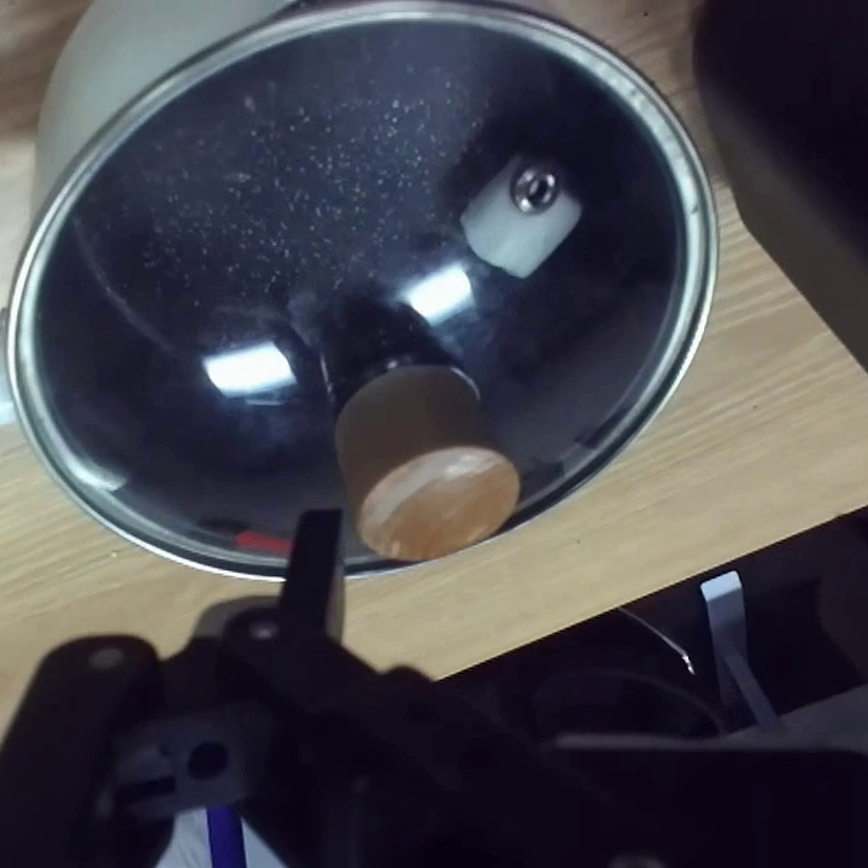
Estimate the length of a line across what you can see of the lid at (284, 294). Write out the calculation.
Physical size: about 15.5 cm
Opposite edges: (10, 350), (711, 209)
Size in pixels = sqrt((711 - 10)^2 + (350 - 209)^2) = 715 px
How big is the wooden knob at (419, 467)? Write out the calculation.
Physical size: about 4.0 cm
Opposite edges: (376, 379), (460, 548)
Size in pixels = sqrt((460 - 376)^2 + (548 - 379)^2) = 189 px
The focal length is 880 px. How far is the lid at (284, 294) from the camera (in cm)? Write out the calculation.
Depth = focal length * physical size / size in pixels = 880 * 15.5 / 715 = 19.1 cm
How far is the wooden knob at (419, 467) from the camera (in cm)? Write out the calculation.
Depth = focal length * physical size / size in pixels = 880 * 4.0 / 189 = 18.6 cm
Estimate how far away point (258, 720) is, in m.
0.11
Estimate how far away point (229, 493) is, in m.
0.23
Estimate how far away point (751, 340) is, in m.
0.38
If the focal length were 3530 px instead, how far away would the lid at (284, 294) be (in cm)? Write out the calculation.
Depth = focal length * physical size / size in pixels = 3530 * 15.5 / 715 = 76.5 cm
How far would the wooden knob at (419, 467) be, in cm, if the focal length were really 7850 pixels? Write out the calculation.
Depth = focal length * physical size / size in pixels = 7850 * 4.0 / 189 = 166.1 cm
